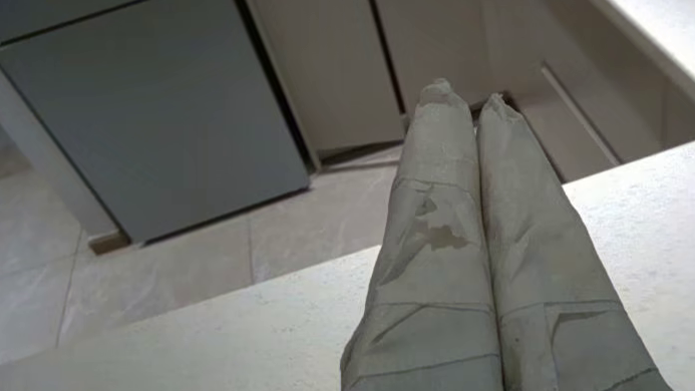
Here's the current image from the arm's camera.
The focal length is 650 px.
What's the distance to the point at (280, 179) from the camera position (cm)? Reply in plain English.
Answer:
Measured from the camera, the point at (280, 179) is 212.1 centimeters away.
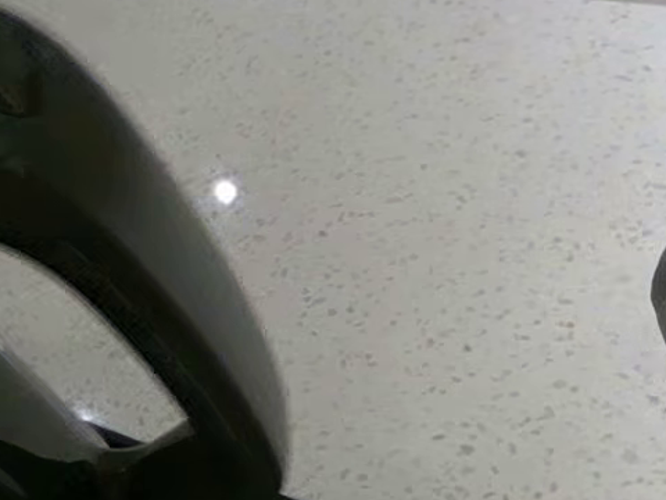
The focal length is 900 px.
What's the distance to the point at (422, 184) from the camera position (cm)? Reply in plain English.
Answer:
Measured from the camera, the point at (422, 184) is 37.8 centimeters away.
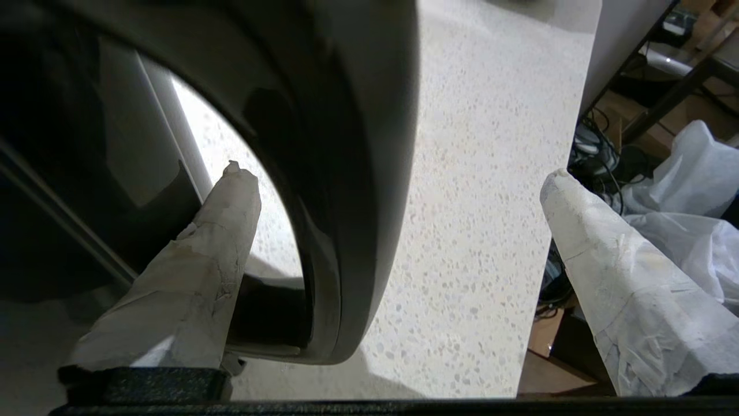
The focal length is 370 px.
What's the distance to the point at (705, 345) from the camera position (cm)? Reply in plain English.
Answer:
Measured from the camera, the point at (705, 345) is 6.7 centimeters away.
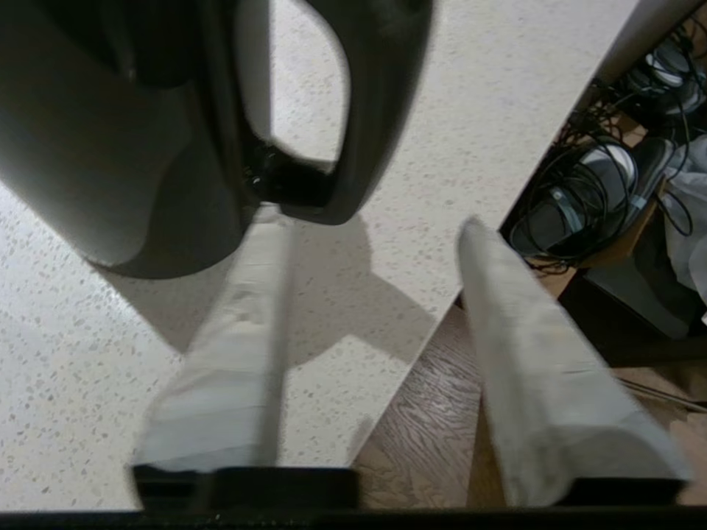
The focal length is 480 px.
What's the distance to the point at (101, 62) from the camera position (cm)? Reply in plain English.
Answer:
Measured from the camera, the point at (101, 62) is 11.1 centimeters away.
